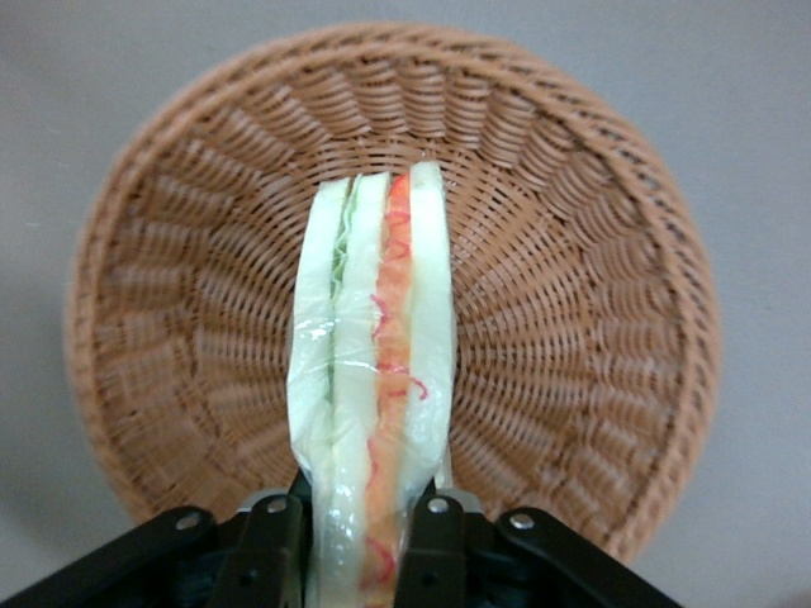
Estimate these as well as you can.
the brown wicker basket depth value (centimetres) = 25.0
